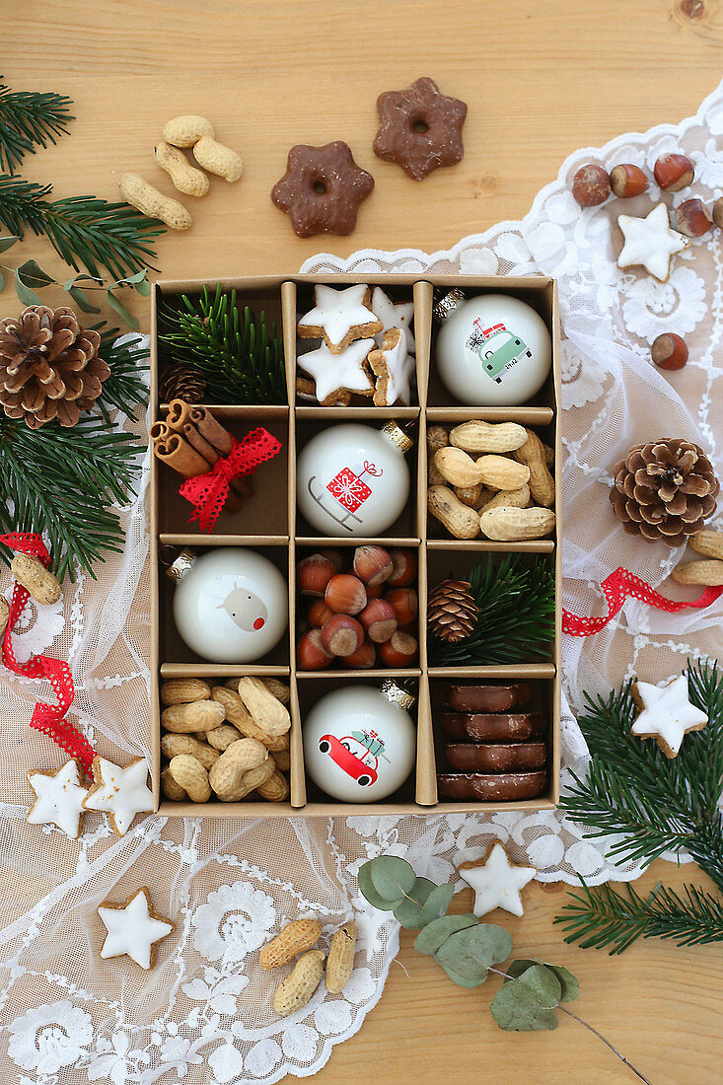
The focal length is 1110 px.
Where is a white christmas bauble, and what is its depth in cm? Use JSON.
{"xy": [359, 742], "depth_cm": 56.5}
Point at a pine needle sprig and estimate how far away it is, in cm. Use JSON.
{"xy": [505, 614], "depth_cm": 59.8}
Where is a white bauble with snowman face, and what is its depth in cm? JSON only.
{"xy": [231, 606], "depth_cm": 56.2}
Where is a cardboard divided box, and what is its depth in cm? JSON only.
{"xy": [298, 540], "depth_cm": 57.1}
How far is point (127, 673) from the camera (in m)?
0.626
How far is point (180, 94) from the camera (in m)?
0.638
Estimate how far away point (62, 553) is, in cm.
62.6
